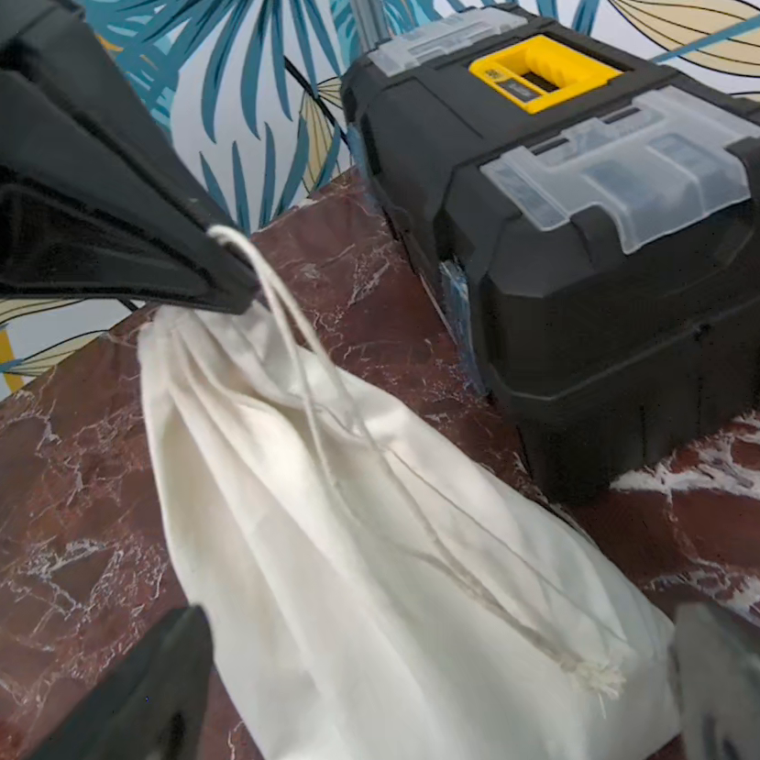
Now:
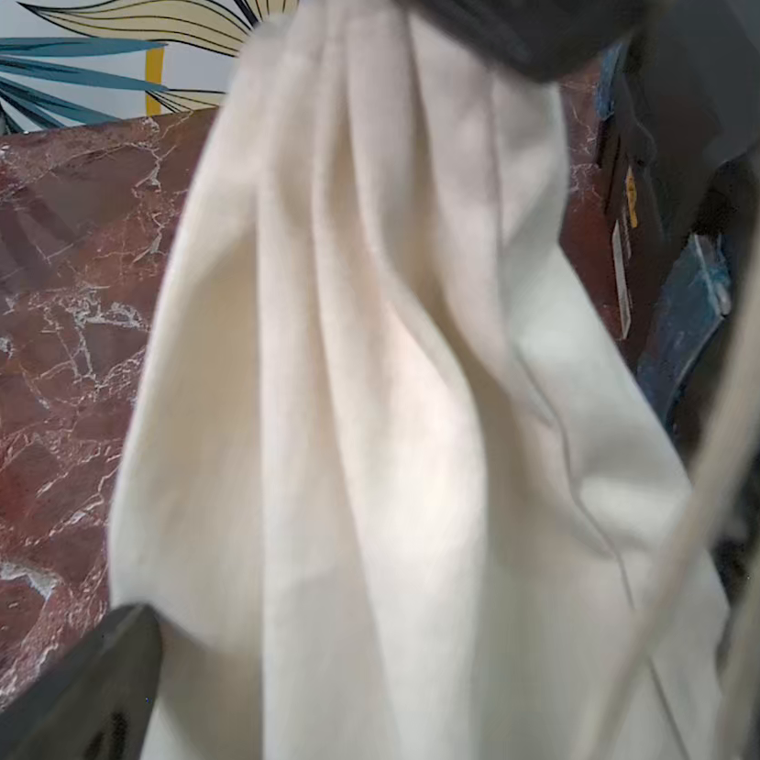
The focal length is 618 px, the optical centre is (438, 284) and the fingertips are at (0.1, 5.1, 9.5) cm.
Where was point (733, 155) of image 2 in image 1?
[437, 208]
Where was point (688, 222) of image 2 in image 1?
[436, 257]
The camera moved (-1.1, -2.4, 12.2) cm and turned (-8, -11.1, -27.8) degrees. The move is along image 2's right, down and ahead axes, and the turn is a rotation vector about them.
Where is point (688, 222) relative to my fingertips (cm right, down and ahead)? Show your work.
Match in image 1: (436, 257)
Lens distortion: small
Corrected for the turn = (436, 257) rotated by (8, 11.1, 27.8) degrees = (588, 203)
Parallax in x = 588 − 688 = -100 px
Pixels from centre = 588 − 438 = 150 px
Depth = (focal length × move right − pixels from centre × move ahead) ÷ parallax = (618 × (-1.1) − 150 × 12.2) ÷ (-100) = (-679.8 − 1830) ÷ (-100) = -2509.8 ÷ (-100) = 25.1 cm
Right of the camera ≈ 10.2 cm
Down from the camera ≈ -2.3 cm
From the fingertips = (right, down, depth) − fingertips = (10.2, -2.3, 25.1) − (0.1, 5.1, 9.5) = (10.1, -7.4, 15.6) cm
Between the fingers? no
